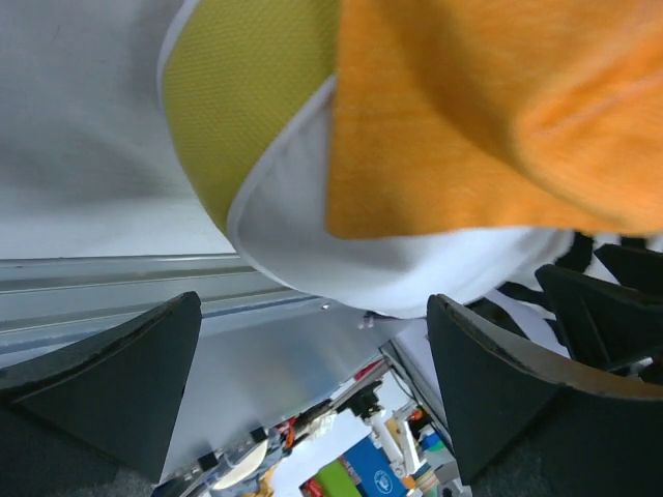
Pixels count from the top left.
Estimate how far from the lens the spot at pixel 445,197 is.
110 mm
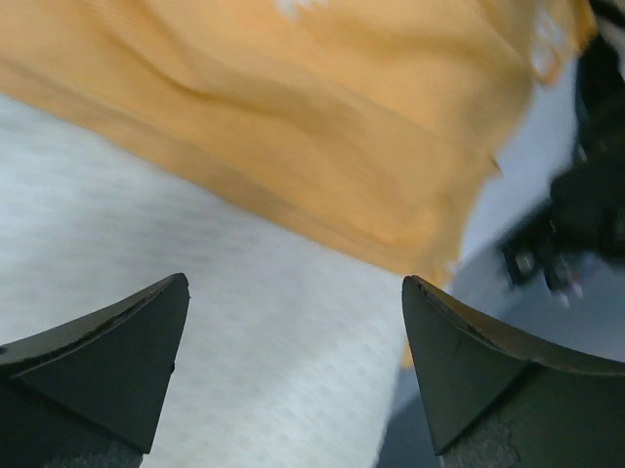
Estimate how far from the lens the spot at pixel 330,92 is.
225 mm
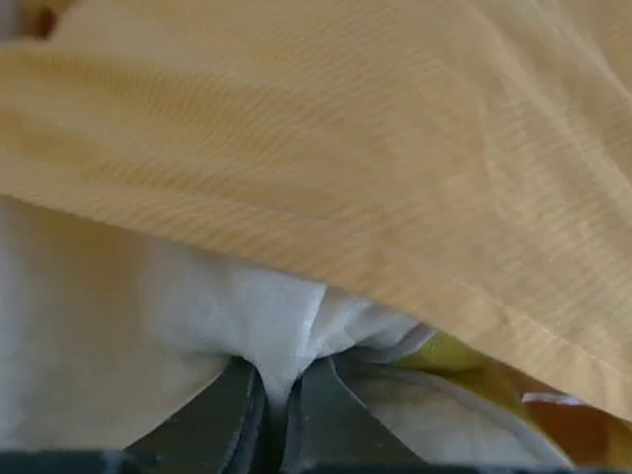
Estimate how far from the lens the spot at pixel 388,33 is.
137 mm
